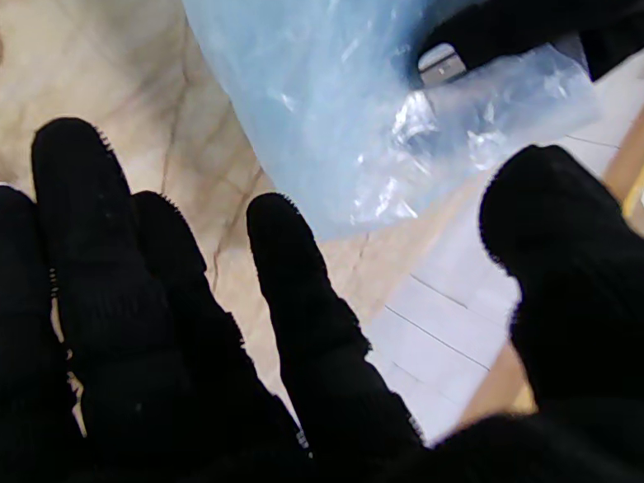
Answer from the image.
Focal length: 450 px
Report the depth value at pixel <490, 285>. Reply in plain English.
The camera is 21.4 inches from pixel <490, 285>.
For this image, determine the depth of pixel <27, 171>. Reply in plain English.
Pixel <27, 171> sits about 4.8 inches away.
Okay, pixel <413, 326> versus pixel <208, 14>: which one's closer to the camera? Reply in plain English.
Pixel <208, 14>, it seems.
Say the depth of pixel <89, 4>. Reply in plain English.
4.5 inches or so.
